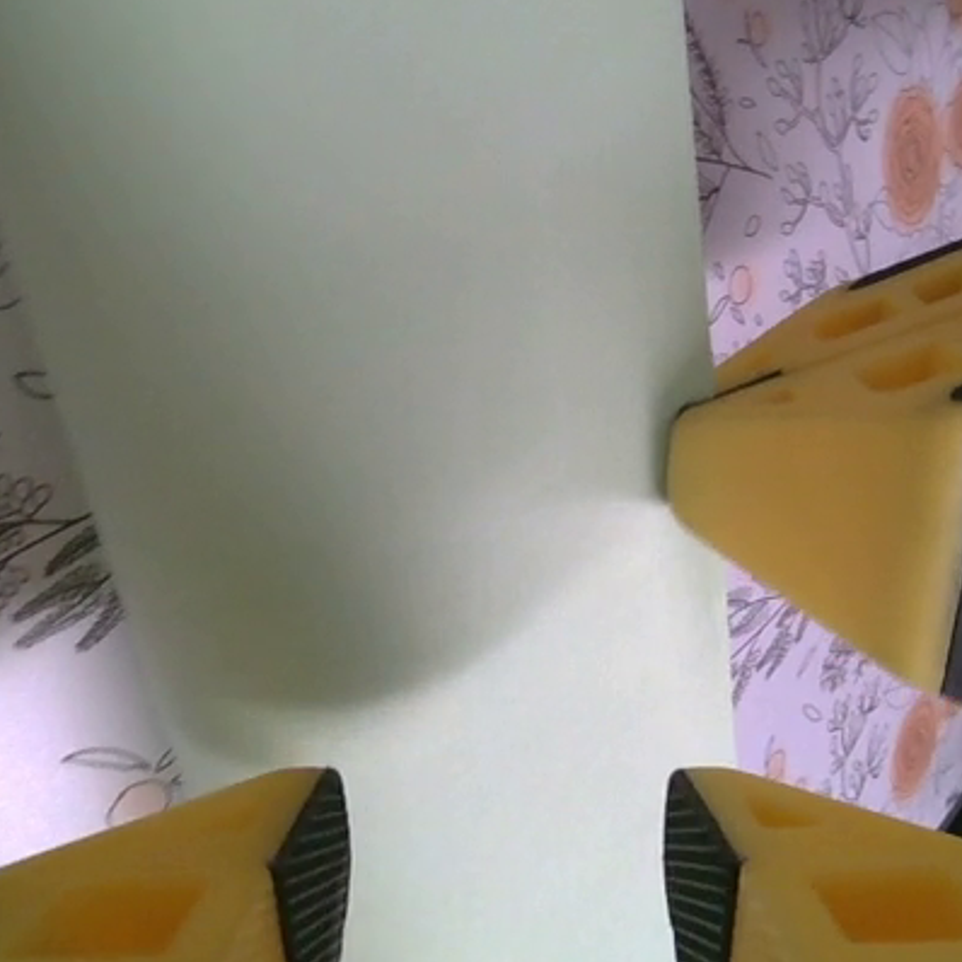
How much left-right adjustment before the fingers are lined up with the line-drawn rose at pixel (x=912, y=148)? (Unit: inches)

The left/right gap between the gripper fingers and the line-drawn rose at pixel (x=912, y=148) measures 5 in right.

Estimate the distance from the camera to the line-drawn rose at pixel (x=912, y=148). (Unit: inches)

The estimated depth of the line-drawn rose at pixel (x=912, y=148) from the camera is 11 in.

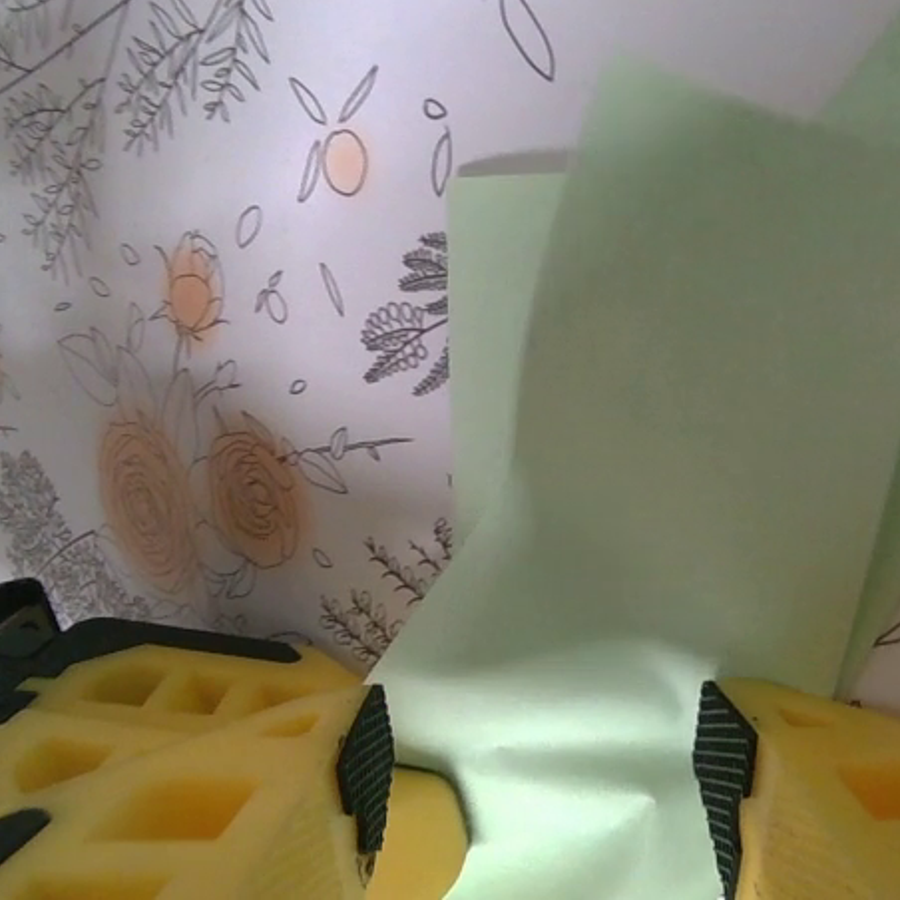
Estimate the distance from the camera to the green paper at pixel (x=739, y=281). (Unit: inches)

The estimated depth of the green paper at pixel (x=739, y=281) from the camera is 3 in.

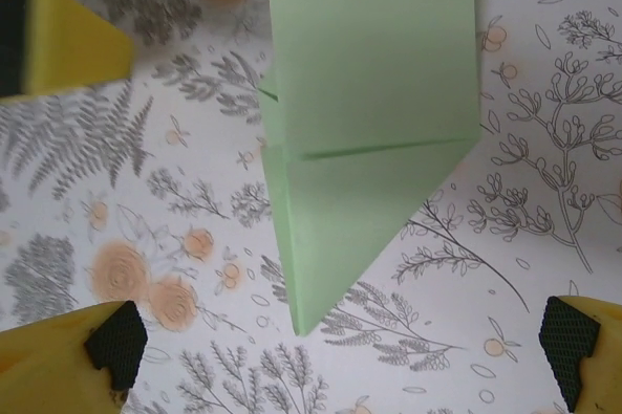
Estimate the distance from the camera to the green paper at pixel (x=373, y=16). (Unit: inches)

The estimated depth of the green paper at pixel (x=373, y=16) from the camera is 8 in.

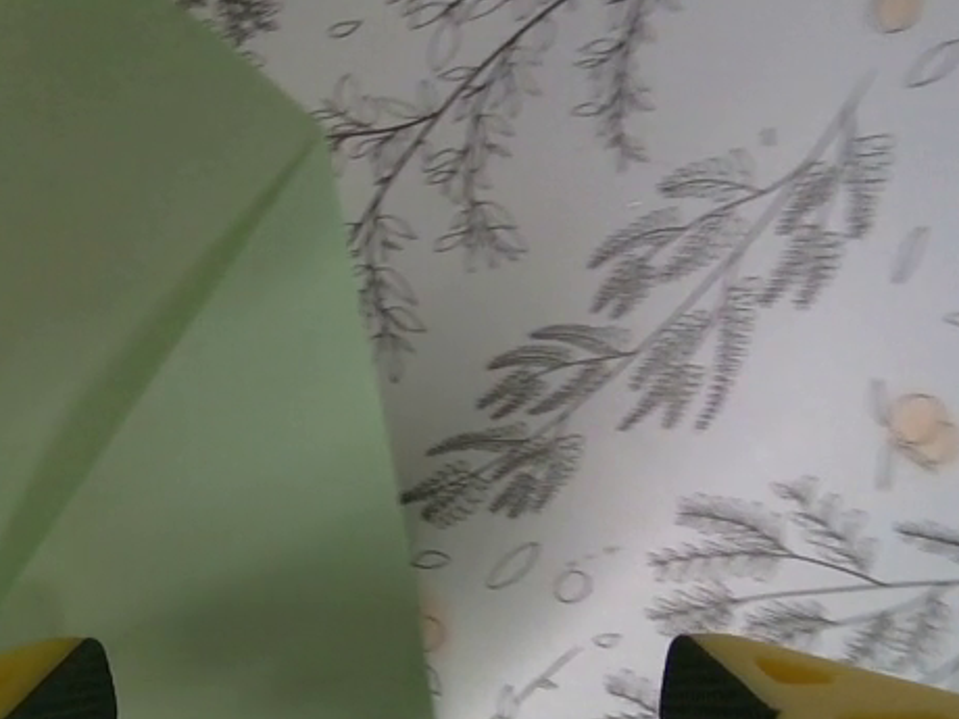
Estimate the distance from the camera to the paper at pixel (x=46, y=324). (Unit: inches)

The estimated depth of the paper at pixel (x=46, y=324) from the camera is 6 in.

